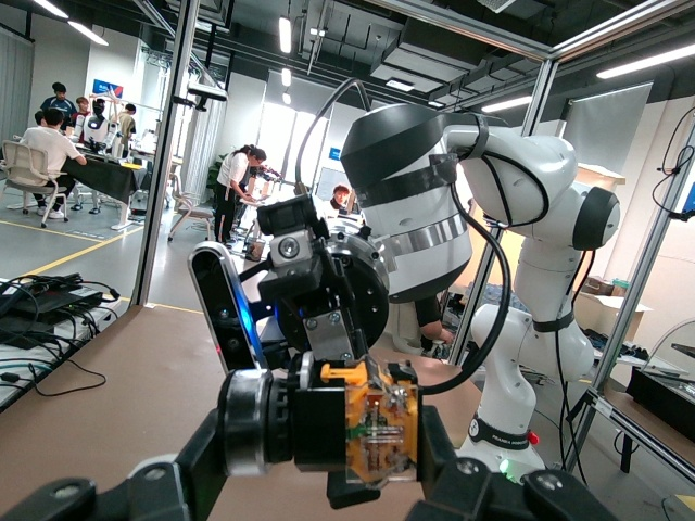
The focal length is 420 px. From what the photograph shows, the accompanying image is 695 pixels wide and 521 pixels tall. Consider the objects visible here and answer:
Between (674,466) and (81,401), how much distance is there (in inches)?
69.45

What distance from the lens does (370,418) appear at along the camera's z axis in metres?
0.137

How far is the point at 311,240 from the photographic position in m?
0.296

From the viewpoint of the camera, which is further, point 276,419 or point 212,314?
point 212,314

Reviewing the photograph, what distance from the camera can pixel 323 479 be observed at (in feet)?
2.729

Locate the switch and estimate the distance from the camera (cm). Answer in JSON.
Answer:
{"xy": [375, 424], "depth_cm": 13.6}

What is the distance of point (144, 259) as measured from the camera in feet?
4.486

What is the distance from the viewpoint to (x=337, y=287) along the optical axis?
0.982 ft

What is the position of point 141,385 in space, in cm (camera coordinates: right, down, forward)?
(-48.3, 27.9, 96.5)

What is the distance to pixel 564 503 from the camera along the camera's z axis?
0.311 ft

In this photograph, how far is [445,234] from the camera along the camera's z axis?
398 millimetres

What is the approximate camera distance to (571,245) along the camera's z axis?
62.2cm

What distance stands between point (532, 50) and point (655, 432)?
1.457 meters

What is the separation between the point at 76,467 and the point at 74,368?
33.1 cm

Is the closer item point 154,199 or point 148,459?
point 148,459

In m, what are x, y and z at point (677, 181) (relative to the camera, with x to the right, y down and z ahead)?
(1.281, -0.328, 1.638)

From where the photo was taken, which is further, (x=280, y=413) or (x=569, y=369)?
(x=569, y=369)

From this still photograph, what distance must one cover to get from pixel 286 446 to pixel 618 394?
2.143 meters
